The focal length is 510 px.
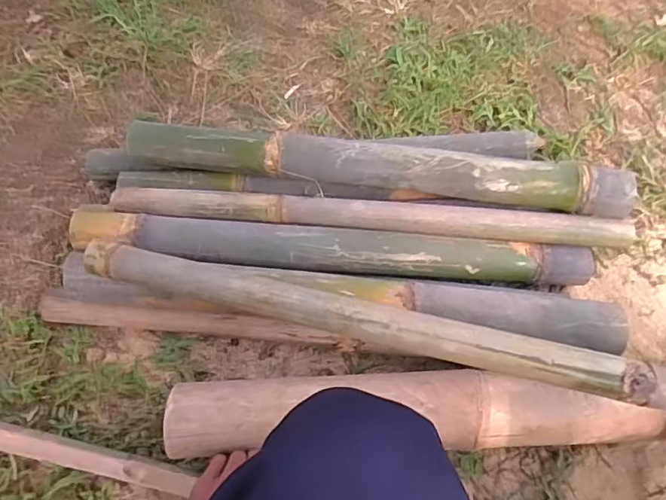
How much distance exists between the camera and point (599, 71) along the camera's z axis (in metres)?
0.913

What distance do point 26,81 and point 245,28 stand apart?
390 mm

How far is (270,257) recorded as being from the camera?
0.668m

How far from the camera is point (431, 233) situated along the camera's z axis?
0.679 meters

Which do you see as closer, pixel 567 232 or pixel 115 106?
pixel 567 232

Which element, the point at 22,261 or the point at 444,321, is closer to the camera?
the point at 444,321

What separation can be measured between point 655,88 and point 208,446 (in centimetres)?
93.1

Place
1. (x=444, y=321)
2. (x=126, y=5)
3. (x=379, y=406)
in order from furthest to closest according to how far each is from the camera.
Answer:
(x=126, y=5), (x=444, y=321), (x=379, y=406)

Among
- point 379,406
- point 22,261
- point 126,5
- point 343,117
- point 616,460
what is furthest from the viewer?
point 126,5

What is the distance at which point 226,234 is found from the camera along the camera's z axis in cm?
67.9

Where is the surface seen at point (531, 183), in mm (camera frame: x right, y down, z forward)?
(257, -86, 665)

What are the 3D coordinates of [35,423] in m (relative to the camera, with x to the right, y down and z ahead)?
(-0.386, 0.226, 0.667)

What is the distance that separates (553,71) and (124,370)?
85.0 centimetres

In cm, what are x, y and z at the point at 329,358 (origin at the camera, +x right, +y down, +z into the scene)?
(-0.5, 14.9, 70.5)

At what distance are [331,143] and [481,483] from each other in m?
0.474

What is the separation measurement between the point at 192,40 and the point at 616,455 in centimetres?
92.7

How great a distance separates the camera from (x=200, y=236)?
26.55 inches

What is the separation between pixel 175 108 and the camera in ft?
2.902

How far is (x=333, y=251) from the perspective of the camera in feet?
2.203

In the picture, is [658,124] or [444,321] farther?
[658,124]

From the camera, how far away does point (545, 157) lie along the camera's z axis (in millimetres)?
809

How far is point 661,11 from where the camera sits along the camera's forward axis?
101.2cm

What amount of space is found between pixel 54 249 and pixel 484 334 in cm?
63.0
